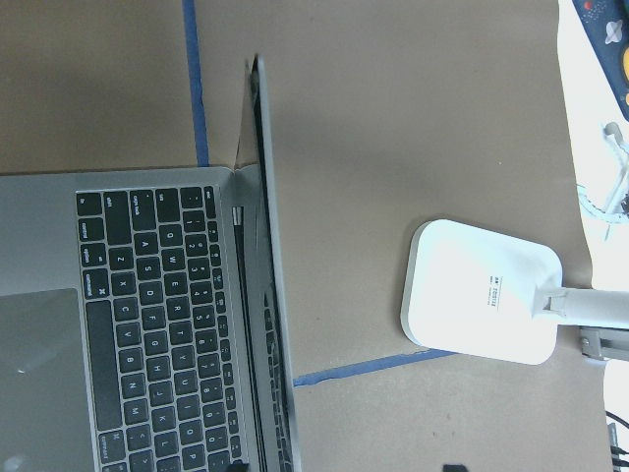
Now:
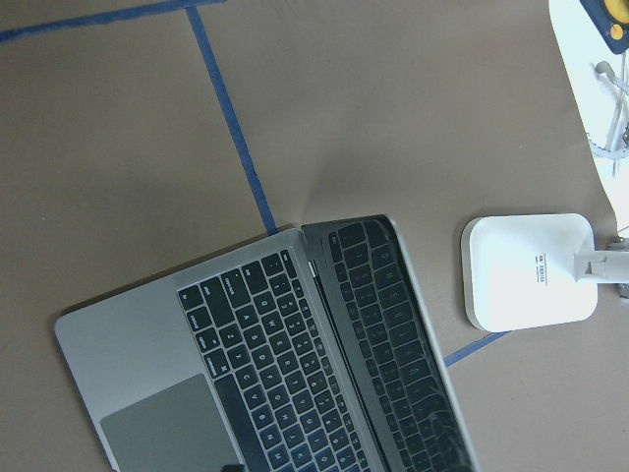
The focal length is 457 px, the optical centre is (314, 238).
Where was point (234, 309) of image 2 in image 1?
[134, 231]
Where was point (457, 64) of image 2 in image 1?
[447, 61]
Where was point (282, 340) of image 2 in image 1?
[179, 282]
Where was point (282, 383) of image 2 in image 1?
[165, 330]
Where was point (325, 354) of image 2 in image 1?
[225, 312]
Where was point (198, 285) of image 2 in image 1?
[100, 194]
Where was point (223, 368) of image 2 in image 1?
[101, 291]
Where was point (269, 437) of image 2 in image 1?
[132, 385]
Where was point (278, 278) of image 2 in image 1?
[194, 214]
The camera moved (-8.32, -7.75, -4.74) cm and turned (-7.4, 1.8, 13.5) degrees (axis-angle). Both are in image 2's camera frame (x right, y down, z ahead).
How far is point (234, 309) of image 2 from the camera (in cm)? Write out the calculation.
Same point in image 1: (134, 231)
Lens distortion: small
With the camera's turn undone = (134, 231) rotated by (7.4, -1.8, -13.5) degrees = (113, 217)
Disparity in x = 113 − 234 = -121 px
Pixels from centre = 113 − 314 = -201 px
Depth = (focal length × move right − pixels from centre × move ahead) / disparity = (457 × (-8.32) − (-201) × (-4.74)) / (-121) = (-3802.24 − 952.74) / (-121) = -4754.98 / (-121) = 39.3 cm
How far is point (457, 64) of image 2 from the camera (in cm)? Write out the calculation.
Same point in image 1: (447, 61)
Lens distortion: small
With the camera's turn undone = (447, 61) rotated by (7.4, -1.8, -13.5) degrees = (385, -36)
Disparity in y = -36 − 64 = -100 px
Pixels from centre = -36 − 238 = -274 px
Depth = (focal length × move down − pixels from centre × move ahead) / disparity = (457 × (-7.75) − (-274) × (-4.74)) / (-100) = (-3541.75 − 1298.76) / (-100) = -4840.51 / (-100) = 48.4 cm
